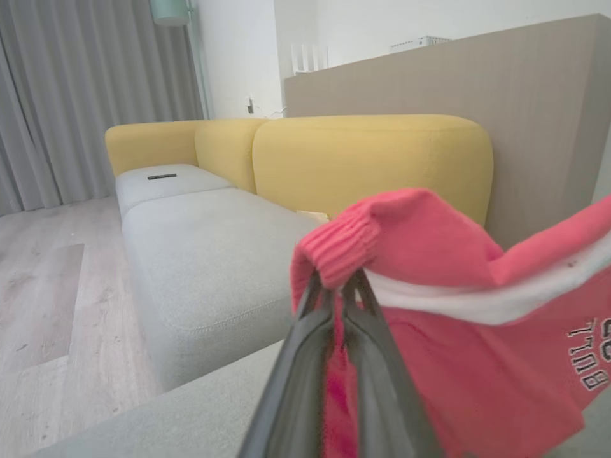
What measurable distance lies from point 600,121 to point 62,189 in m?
3.911

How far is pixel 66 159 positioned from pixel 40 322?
244.0 cm

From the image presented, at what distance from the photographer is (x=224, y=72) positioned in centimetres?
266.8

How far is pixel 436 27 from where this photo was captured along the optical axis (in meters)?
1.227

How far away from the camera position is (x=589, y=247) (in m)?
0.131

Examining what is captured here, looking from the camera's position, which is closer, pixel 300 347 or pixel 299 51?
pixel 300 347

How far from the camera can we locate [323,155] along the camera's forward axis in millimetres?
1076

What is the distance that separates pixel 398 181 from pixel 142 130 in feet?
7.945

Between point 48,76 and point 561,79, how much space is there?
3.727m

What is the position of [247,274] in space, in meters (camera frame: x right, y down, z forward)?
(-0.130, 0.104, 0.718)

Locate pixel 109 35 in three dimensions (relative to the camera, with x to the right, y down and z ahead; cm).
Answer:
(-180.0, -177.7, 301.7)

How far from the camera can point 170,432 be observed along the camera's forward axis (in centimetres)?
34.3

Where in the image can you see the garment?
(501, 331)

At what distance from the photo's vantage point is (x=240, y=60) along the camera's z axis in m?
2.303

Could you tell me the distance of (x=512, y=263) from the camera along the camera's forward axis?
108 mm

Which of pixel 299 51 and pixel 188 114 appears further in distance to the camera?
pixel 188 114

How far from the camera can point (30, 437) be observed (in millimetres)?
764

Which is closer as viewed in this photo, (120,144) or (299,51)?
(299,51)
